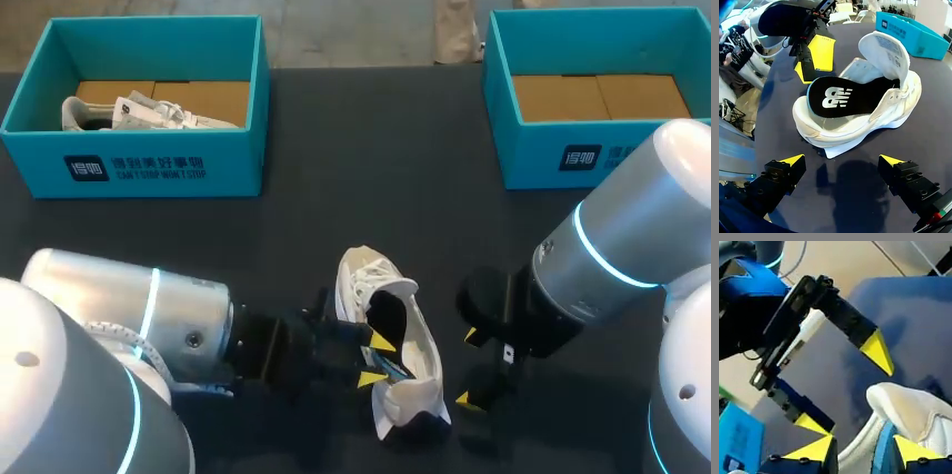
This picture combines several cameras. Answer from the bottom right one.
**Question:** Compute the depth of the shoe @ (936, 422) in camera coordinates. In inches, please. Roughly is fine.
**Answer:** About 5 inches.

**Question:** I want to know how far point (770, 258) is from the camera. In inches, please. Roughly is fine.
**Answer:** Looks like 13 inches.

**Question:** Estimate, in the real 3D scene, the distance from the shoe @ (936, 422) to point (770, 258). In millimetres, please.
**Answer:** 335 millimetres

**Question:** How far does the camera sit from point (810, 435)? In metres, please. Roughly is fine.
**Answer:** Somewhere near 0.44 metres.

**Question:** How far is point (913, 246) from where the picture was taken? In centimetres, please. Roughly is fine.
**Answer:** Close to 194 centimetres.

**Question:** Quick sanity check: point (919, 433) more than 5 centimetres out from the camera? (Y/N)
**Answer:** Y

